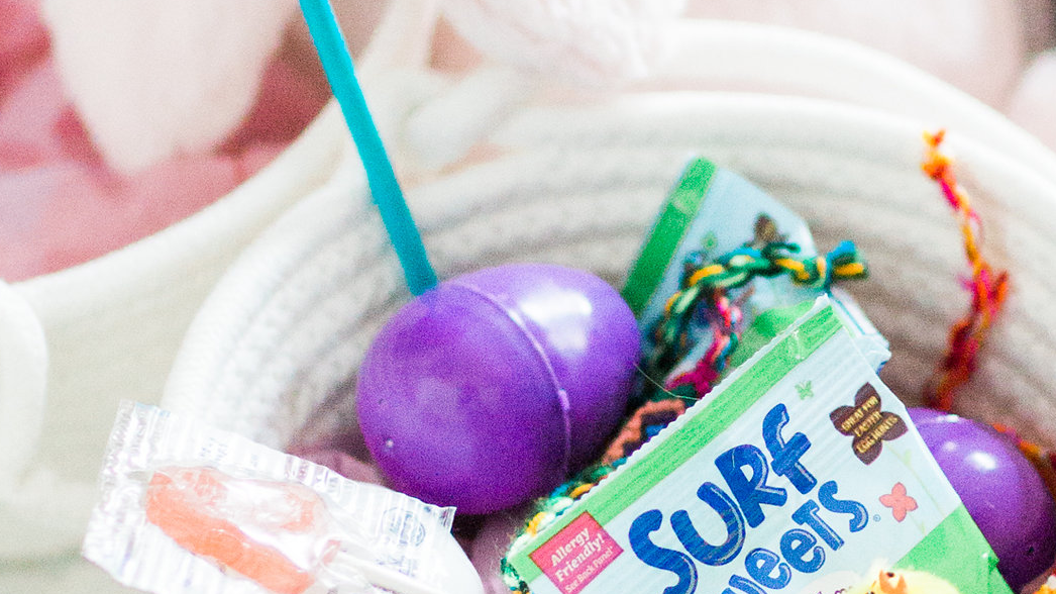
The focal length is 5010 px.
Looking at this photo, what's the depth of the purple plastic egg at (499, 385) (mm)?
927 millimetres
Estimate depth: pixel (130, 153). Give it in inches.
39.5 inches
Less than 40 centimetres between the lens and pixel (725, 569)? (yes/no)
no
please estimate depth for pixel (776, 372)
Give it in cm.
91.9 centimetres
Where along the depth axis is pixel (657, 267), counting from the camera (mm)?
972 millimetres
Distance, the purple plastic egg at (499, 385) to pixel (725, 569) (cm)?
5.6 centimetres
